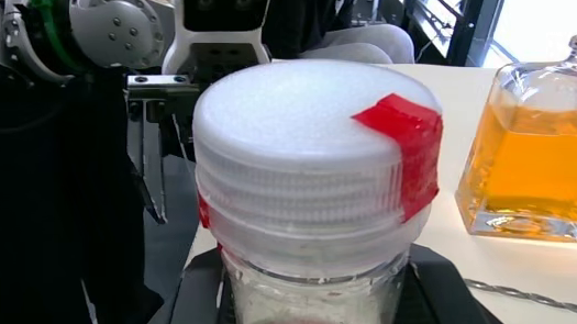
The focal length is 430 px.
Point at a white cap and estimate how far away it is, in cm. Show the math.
Location: (300, 181)
Endpoints: (196, 154), (401, 178)
Size in pixels = √((401 − 196)² + (178 − 154)²) = 206 px
Real size ≈ 2.9 cm
Distance from the camera = focal length × real size ÷ size in pixels = 430 × 2.9 ÷ 206 = 6.1 cm
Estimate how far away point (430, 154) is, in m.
0.061
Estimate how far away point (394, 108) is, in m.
0.063
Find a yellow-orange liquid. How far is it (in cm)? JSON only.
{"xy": [540, 164], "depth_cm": 29.9}
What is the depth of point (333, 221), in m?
0.059
